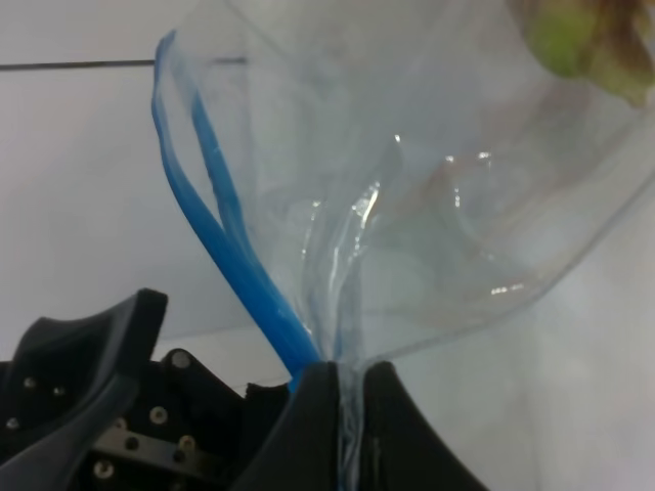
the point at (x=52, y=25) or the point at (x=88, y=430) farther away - the point at (x=52, y=25)
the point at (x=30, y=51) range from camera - 62.6 centimeters
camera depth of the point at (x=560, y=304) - 26.9 centimeters
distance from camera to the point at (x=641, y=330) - 22.8 centimeters
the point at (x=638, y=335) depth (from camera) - 23.0 centimeters
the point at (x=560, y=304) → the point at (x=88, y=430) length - 22.1 centimeters
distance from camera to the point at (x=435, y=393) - 39.2 centimeters
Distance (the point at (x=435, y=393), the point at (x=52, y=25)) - 51.2 centimeters
